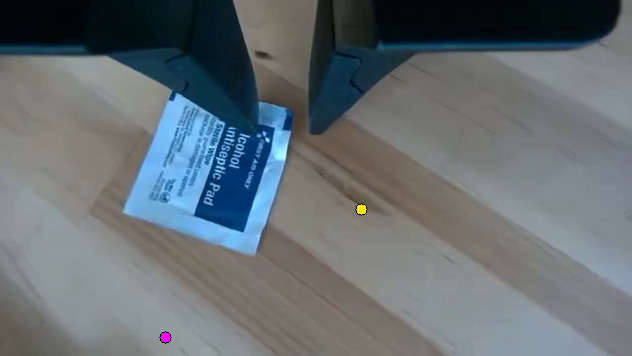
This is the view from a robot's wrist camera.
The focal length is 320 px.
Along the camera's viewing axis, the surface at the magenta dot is 11.2 cm out.
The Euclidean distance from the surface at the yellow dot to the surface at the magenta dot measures 8.2 cm.
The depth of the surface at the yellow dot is 10.8 cm.
